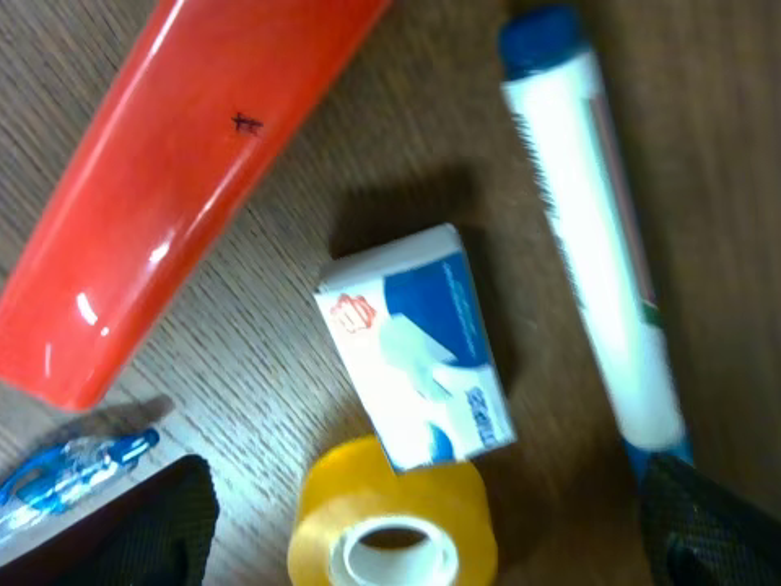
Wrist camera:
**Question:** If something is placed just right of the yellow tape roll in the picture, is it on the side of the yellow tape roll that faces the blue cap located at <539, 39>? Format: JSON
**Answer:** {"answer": "yes"}

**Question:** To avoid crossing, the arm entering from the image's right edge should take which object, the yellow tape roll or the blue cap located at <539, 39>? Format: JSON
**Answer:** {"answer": "the blue cap"}

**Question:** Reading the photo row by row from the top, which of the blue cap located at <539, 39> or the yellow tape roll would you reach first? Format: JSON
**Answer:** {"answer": "the blue cap"}

